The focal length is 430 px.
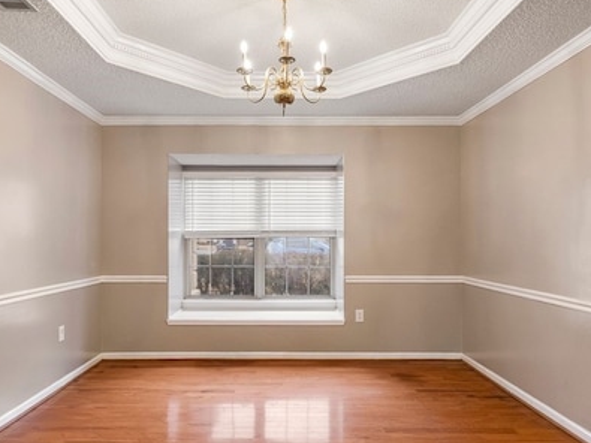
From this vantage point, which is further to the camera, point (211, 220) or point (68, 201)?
point (211, 220)

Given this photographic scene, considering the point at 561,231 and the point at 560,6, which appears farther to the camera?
the point at 561,231

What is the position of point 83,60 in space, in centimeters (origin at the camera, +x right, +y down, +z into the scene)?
(-140, -105, 285)

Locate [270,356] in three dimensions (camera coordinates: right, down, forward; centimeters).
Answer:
(-25, 133, 408)

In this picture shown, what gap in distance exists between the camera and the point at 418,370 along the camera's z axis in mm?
3780

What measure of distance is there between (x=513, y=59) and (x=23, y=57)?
10.5 ft

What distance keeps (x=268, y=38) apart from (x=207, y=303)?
2.86m

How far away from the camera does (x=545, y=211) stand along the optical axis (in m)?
2.91

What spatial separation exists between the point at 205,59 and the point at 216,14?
2.12 ft

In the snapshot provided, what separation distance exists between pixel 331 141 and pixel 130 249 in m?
2.20

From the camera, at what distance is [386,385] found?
3.38m

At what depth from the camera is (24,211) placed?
9.33 ft

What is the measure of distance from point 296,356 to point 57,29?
10.5ft

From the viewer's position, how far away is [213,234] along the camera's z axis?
15.4ft

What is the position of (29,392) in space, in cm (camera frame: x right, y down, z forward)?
(-185, 119, 283)

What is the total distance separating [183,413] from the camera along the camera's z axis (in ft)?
9.08

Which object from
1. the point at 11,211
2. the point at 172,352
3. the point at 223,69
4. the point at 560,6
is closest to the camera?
the point at 560,6

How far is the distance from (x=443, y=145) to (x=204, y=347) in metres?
3.04

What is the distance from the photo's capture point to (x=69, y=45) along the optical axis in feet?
8.66

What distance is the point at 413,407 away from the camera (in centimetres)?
292

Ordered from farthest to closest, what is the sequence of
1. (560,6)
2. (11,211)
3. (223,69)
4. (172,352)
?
1. (172,352)
2. (223,69)
3. (11,211)
4. (560,6)

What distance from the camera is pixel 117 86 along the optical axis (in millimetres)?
3285

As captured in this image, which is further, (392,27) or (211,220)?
(211,220)
